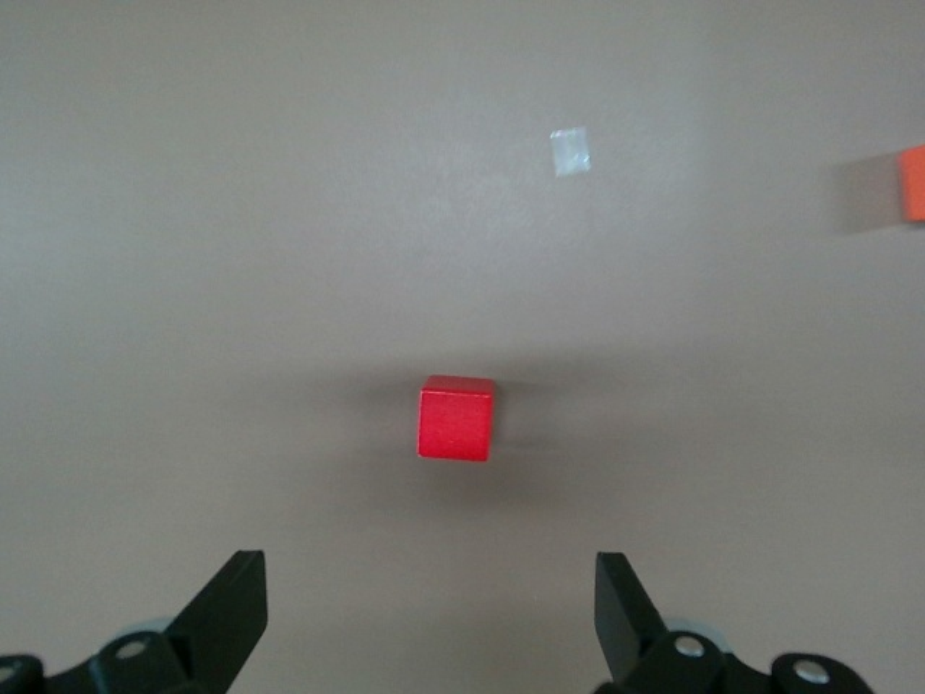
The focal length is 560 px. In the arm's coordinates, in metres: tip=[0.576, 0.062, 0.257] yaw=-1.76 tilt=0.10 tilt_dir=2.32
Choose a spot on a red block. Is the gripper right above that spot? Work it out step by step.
Red block: pixel (454, 415)
Going straight down, the gripper lands at: (471, 391)
Gap right in the picture ≈ -0.011 m
Gap up in the picture ≈ -0.015 m
Picture right, in the arm's axes = (cos(yaw), sin(yaw)) = (cos(-1.76), sin(-1.76)) = (-0.188, -0.982)
Picture up, in the arm's axes = (-sin(yaw), cos(yaw)) = (0.982, -0.188)
Move = gap right * picture right + gap up * picture up = -0.011 * (-0.188, -0.982) + (-0.015) * (0.982, -0.188) = (-0.013, 0.014) m
New position = tip + move = (0.576, 0.062) + (-0.013, 0.014) = (0.563, 0.076) m
Distance to move = sqrt((-0.013)^2 + 0.014^2) = 0.019 m
Lined up (within 0.02 m)? 0.019 < 0.02, so yes
